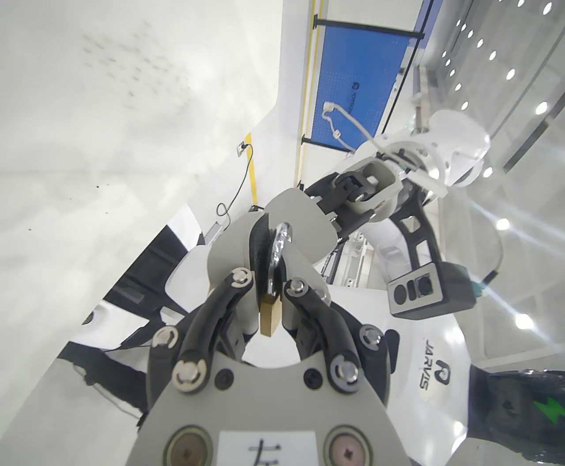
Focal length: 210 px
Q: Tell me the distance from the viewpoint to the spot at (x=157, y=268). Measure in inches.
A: 33.1
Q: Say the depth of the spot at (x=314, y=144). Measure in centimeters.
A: 357.6
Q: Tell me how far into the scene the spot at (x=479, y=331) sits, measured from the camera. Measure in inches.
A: 148.4
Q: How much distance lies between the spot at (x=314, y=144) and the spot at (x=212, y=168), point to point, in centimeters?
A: 354.9
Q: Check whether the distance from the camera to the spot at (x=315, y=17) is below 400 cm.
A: yep
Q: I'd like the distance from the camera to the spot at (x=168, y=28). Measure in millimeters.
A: 228
